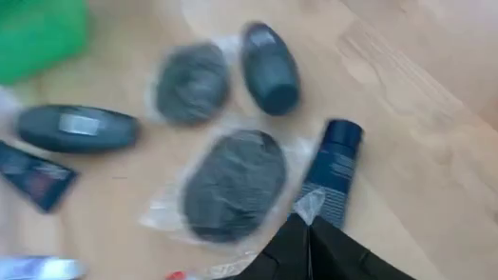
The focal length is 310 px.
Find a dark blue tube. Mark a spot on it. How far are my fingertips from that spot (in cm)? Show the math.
Where the fingertips would meet: pixel (304, 228), depth ~ 10.9 cm
Dark blue tube: pixel (330, 175), depth ~ 21.0 cm
Ahead = object depth - fingertip depth = 21.0 - 10.9 = 10.1 cm
Right of the fingertips ~ 2.8 cm
Down from the fingertips ~ -1.8 cm
Distance = sqrt(ahead**2 + right**2 + down**2) = sqrt(10.1**2 + 2.8**2 + (-1.8)**2) = 10.6 cm
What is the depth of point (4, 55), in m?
0.35
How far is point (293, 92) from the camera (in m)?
0.23
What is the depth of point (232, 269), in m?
0.22
